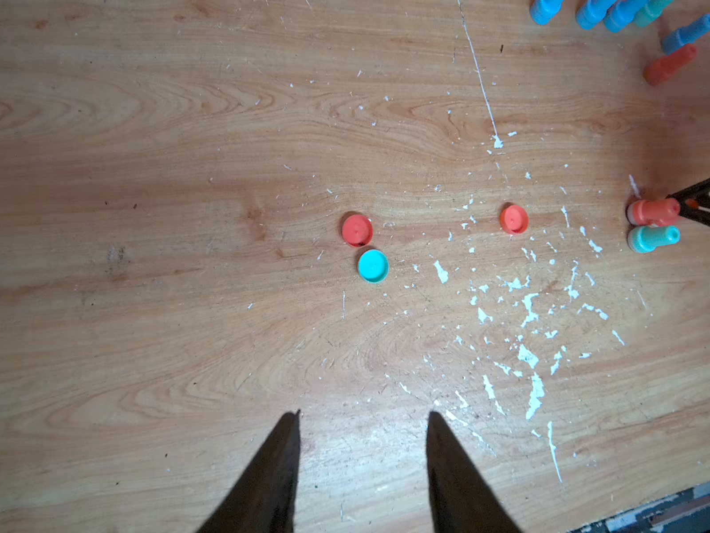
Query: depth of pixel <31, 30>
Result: 225 millimetres
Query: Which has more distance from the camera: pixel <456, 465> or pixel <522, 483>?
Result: pixel <522, 483>
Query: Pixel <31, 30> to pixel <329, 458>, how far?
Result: 382 millimetres
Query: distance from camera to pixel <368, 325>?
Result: 254 millimetres
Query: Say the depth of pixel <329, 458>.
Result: 238 millimetres
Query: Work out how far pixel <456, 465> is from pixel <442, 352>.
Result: 200 millimetres
